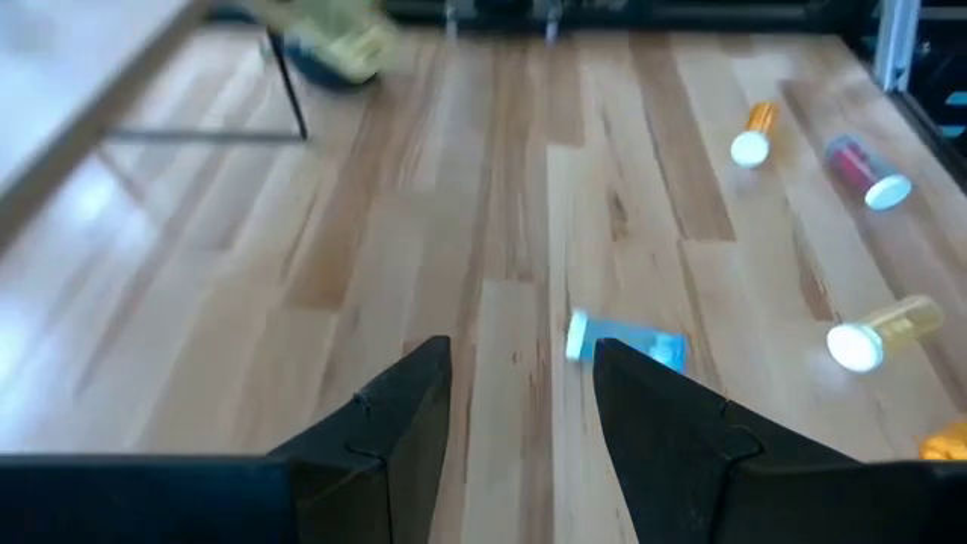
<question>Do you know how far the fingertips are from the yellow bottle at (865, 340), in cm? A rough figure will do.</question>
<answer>~25 centimeters</answer>
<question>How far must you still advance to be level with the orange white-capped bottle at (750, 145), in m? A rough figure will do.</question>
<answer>~0.30 meters</answer>
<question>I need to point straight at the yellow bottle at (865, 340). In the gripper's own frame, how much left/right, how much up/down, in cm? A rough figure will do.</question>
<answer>20 centimeters right and 7 centimeters down</answer>
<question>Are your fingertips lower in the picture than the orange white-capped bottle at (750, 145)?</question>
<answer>yes</answer>
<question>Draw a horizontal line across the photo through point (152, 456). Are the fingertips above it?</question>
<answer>yes</answer>
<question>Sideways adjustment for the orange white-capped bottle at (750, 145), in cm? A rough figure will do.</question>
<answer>20 centimeters right</answer>
